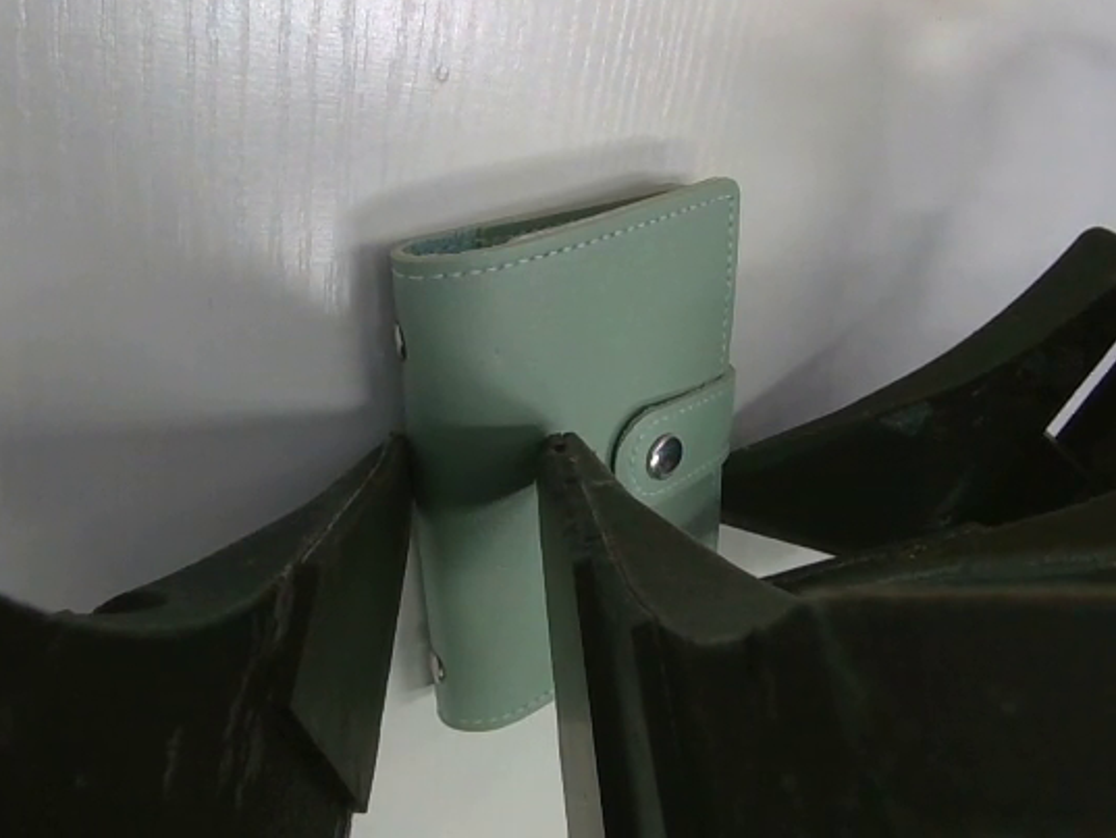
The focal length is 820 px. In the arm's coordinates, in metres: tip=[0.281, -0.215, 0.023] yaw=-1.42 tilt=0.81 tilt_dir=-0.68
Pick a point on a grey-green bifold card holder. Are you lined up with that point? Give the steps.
Grey-green bifold card holder: at (582, 323)
Where the gripper would land, going straight down: (463, 451)
Gap right in the picture ≈ 0.020 m
Gap up in the picture ≈ 0.023 m
Picture right, in the arm's axes = (cos(yaw), sin(yaw)) = (cos(-1.42), sin(-1.42)) = (0.150, -0.989)
Picture up, in the arm's axes = (-sin(yaw), cos(yaw)) = (0.989, 0.150)
Move = gap right * picture right + gap up * picture up = 0.020 * (0.150, -0.989) + 0.023 * (0.989, 0.150) = (0.026, -0.016) m
New position = tip + move = (0.281, -0.215) + (0.026, -0.016) = (0.307, -0.231) m
Distance to move = sqrt(0.026^2 + (-0.016)^2) = 0.031 m
Lined up (within 0.02 m)? 0.031 >= 0.02, so no
